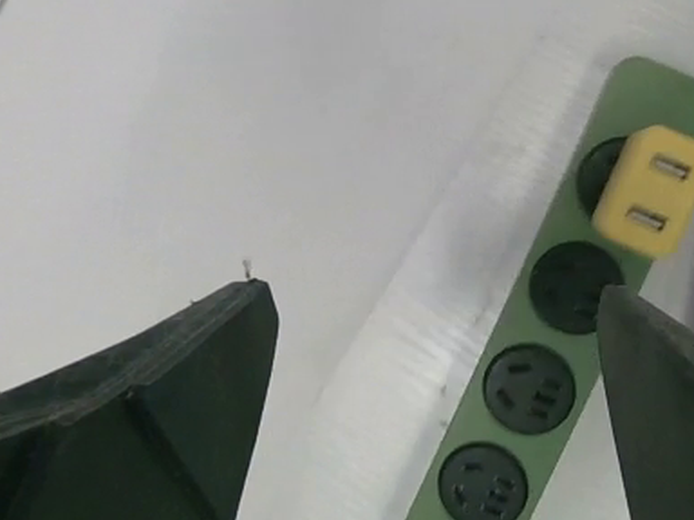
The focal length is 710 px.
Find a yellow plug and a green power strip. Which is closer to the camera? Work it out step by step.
Yellow plug: pixel (660, 174), depth ≈ 22.6 cm
Green power strip: pixel (537, 372), depth ≈ 28.0 cm
Comparison: 22.6 < 28.0
Closer to the camera: yellow plug
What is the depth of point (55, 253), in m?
0.348
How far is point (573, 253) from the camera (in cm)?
27.6
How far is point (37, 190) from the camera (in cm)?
34.9
